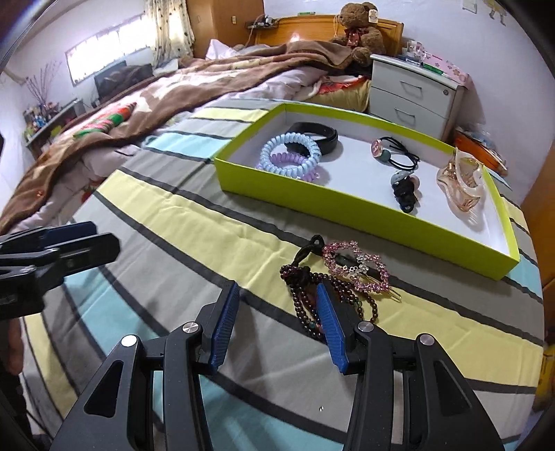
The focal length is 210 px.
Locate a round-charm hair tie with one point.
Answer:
(392,149)

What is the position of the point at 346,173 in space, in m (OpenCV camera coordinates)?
(0.066, -0.055, 0.188)

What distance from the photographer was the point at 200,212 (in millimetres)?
171

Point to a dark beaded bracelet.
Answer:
(309, 294)

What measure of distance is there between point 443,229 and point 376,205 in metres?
0.050

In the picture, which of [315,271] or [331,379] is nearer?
[331,379]

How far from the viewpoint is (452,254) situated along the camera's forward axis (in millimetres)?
118

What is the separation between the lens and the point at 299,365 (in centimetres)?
10.0

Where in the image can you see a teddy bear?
(361, 31)

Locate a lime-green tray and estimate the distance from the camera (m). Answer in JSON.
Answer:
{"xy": [365, 205], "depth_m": 0.127}

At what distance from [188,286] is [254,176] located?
0.091m

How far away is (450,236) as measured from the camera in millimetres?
108

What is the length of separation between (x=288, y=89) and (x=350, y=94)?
35.4 cm

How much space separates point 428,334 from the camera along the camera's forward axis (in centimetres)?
6.3

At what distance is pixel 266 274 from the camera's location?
0.443ft

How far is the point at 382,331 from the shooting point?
0.234 ft

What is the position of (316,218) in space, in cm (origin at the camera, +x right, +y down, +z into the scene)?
(3.1, -1.1, 16.0)

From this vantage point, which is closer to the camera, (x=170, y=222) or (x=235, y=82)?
(x=170, y=222)

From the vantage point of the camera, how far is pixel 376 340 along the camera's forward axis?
0.220ft

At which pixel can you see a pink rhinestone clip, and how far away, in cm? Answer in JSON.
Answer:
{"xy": [357, 267], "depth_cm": 12.4}

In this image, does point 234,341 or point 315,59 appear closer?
point 234,341

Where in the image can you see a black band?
[320,130]

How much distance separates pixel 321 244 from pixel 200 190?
0.120 metres
